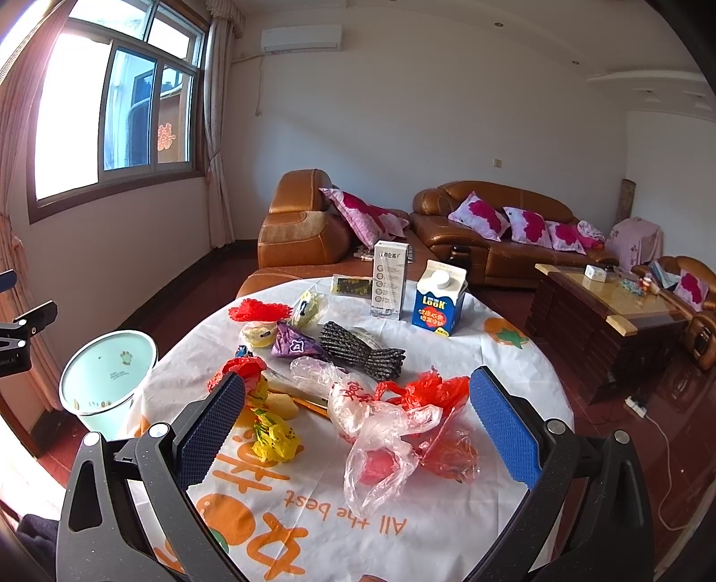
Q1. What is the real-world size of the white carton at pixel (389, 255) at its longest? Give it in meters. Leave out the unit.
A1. 0.14

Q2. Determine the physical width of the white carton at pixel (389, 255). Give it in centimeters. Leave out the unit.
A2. 5

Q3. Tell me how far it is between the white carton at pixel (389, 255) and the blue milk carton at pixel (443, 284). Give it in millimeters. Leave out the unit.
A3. 100

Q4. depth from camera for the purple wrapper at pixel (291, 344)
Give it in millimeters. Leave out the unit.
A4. 362

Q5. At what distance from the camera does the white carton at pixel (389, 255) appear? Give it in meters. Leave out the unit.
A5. 0.45

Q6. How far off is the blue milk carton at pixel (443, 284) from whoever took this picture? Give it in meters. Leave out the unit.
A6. 0.42

